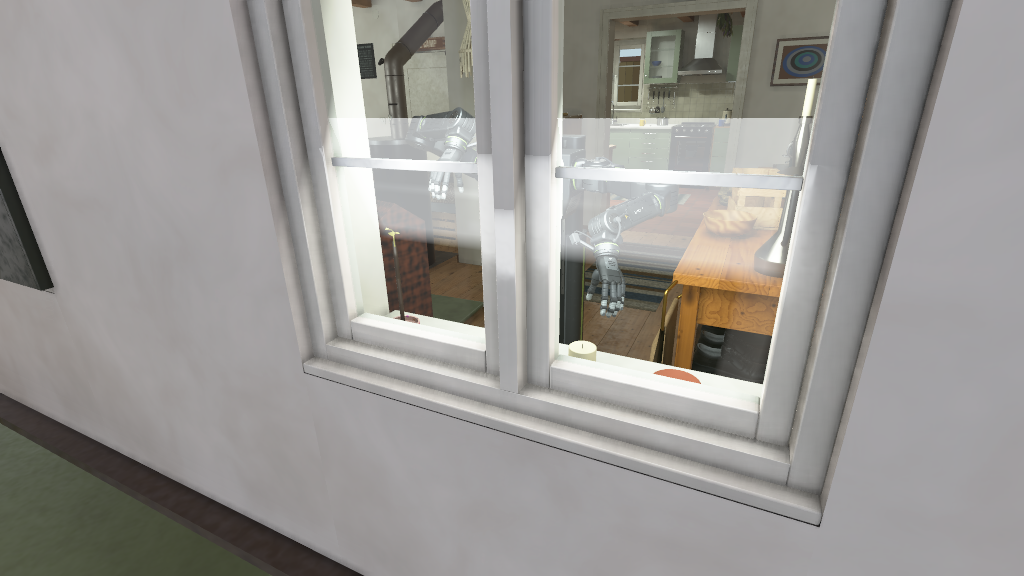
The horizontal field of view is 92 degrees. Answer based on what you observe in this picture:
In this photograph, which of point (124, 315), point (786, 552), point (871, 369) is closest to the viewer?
point (871, 369)

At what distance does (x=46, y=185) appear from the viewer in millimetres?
1613

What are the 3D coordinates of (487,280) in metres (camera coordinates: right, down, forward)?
(-0.052, -0.016, 1.055)

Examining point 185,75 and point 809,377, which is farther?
point 185,75

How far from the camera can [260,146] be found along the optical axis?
111.9 centimetres

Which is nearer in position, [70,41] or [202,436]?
[70,41]

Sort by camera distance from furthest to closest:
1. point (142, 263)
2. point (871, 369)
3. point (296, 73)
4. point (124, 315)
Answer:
1. point (124, 315)
2. point (142, 263)
3. point (296, 73)
4. point (871, 369)

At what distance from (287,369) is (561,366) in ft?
2.581

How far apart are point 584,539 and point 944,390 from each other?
71.7 centimetres

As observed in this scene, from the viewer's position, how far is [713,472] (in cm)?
90.8

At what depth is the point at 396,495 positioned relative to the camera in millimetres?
1328

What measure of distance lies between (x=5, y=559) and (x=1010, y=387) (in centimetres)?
792.0

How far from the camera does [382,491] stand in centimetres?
135.1

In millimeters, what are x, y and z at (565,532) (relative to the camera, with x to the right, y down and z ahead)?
(119, 542, 1093)

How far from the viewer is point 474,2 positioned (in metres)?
0.867

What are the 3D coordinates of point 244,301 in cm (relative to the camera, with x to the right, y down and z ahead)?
(-72.7, 3.7, 133.9)

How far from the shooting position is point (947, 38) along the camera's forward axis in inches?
22.71

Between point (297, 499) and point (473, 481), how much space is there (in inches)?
29.48

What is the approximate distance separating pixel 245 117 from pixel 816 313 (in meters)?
1.204

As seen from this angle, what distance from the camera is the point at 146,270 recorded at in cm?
151.3

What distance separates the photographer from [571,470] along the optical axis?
1.024 meters

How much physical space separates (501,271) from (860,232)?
59.0 centimetres

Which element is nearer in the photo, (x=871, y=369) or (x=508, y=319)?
(x=871, y=369)
